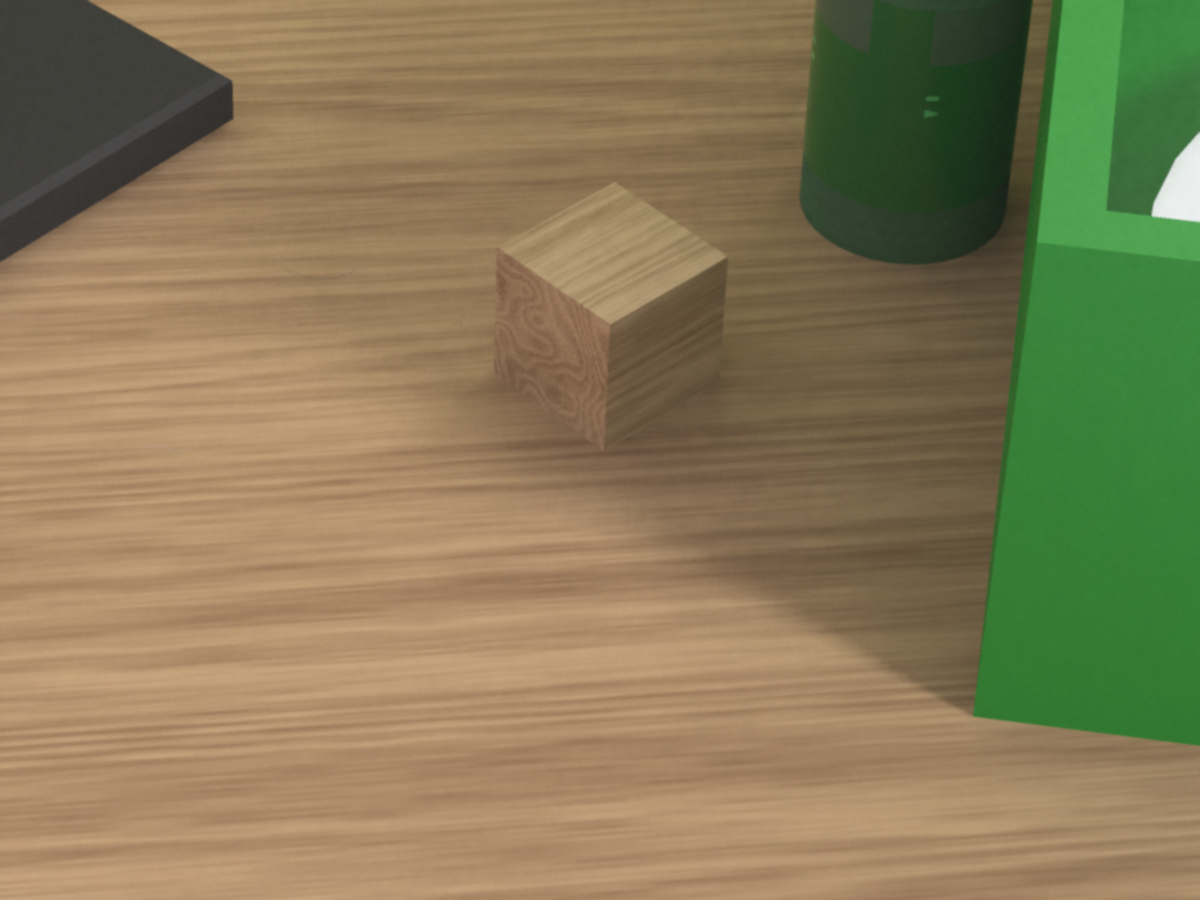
depth reading for the point at 437,738: 78.8 cm
nearer item, the point at 1146,409 vs the point at 924,193: the point at 1146,409
the point at 448,497 depth: 84.3 cm
distance from camera to the point at 672,743: 78.9 cm
